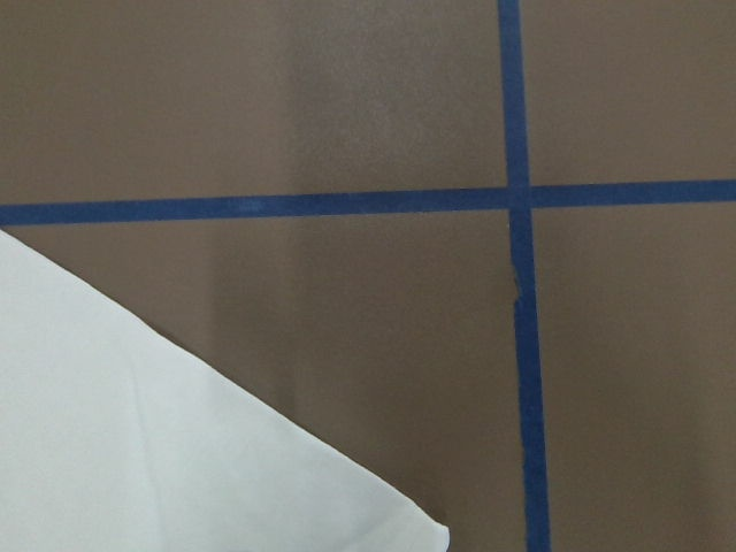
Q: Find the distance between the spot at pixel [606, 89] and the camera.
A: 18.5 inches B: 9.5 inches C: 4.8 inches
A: B: 9.5 inches
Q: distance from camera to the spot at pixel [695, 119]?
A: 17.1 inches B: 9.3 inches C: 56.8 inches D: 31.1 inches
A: B: 9.3 inches
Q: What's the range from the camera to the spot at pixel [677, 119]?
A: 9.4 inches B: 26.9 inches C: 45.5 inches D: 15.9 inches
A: A: 9.4 inches
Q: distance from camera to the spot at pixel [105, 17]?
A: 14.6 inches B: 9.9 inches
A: B: 9.9 inches
